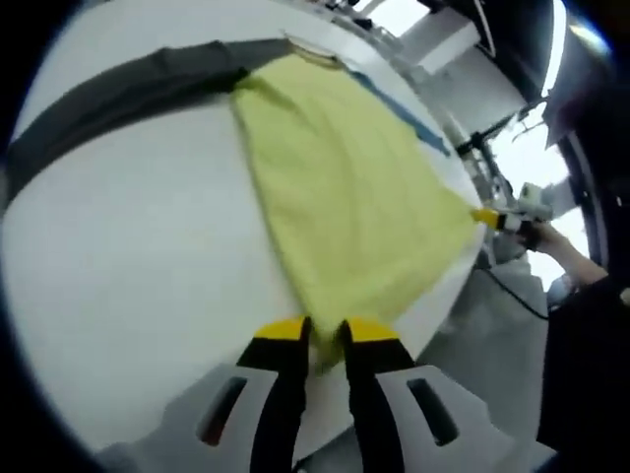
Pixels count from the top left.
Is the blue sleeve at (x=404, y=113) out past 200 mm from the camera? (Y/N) Y
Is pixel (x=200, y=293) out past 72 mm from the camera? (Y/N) Y
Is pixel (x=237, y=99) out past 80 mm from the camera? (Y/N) Y
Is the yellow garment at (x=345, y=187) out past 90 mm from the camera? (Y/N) Y
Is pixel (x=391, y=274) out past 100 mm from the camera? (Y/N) Y
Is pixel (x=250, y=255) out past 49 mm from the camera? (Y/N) Y
